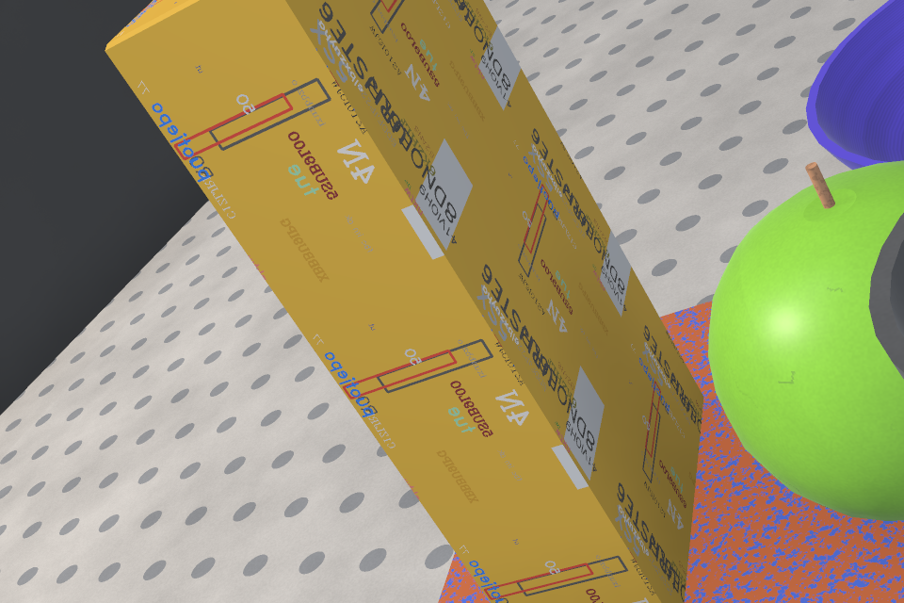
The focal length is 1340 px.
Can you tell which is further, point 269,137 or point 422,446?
point 422,446

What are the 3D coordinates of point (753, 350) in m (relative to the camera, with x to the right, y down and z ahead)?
(0.062, 0.010, 0.277)

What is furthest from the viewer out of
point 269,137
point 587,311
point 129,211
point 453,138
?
point 129,211

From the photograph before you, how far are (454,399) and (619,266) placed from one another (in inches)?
3.43

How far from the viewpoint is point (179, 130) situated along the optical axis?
262mm

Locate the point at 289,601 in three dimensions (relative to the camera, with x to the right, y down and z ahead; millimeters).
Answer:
(-50, 91, 409)

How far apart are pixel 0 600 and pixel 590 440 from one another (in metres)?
0.309

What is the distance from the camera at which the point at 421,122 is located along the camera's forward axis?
275 mm

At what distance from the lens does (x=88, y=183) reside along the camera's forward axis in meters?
0.763

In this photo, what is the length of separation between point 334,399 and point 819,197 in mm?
265

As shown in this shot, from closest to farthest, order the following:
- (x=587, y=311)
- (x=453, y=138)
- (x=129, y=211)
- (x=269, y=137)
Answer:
(x=269, y=137) < (x=453, y=138) < (x=587, y=311) < (x=129, y=211)

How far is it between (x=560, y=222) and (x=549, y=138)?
0.083 ft

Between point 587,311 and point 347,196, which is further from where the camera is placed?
point 587,311

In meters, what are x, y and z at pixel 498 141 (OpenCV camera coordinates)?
(0.011, -0.037, 0.308)

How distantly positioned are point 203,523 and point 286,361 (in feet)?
0.326

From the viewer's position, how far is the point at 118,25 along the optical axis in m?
0.797

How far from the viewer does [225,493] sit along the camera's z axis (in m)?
0.491

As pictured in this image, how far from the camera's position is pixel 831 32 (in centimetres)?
54.8

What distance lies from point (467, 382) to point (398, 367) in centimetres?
1.5

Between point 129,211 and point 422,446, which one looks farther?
point 129,211

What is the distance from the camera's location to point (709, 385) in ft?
1.267

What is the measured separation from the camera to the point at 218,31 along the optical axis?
0.248m

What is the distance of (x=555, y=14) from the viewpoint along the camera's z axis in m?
0.770
